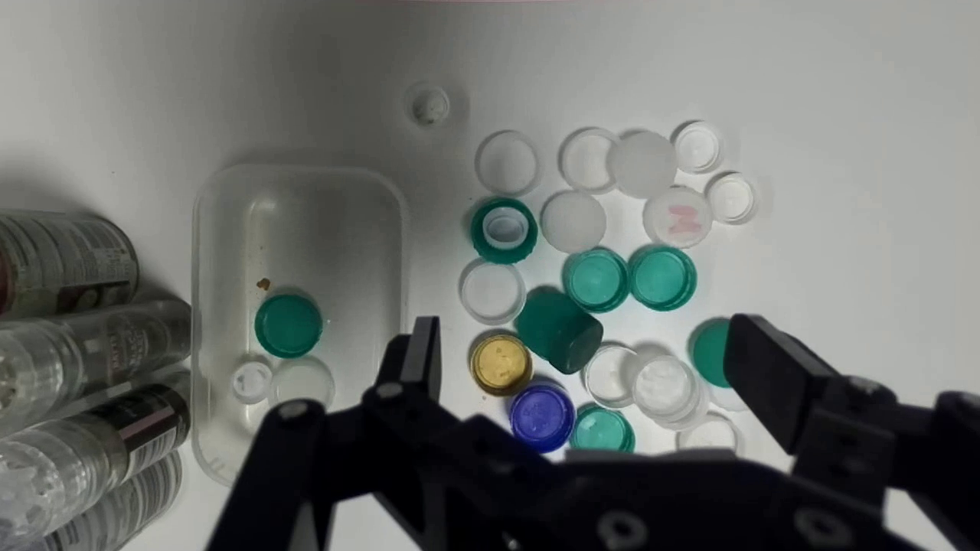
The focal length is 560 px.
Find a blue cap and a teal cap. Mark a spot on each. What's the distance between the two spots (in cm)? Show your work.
Blue cap: pixel (542, 408), depth ≈ 34.9 cm
Teal cap: pixel (287, 316), depth ≈ 34.3 cm
Gap across the image ≈ 16.6 cm
Depth gap = 34.9 − 34.3 = 0.6 cm
Total distance = √(gap across the image² + depth gap²) = √(16.6² + 0.6²) = 16.6 cm
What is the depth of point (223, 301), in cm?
34.8
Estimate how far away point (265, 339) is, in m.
0.34
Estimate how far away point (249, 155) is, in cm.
34.6
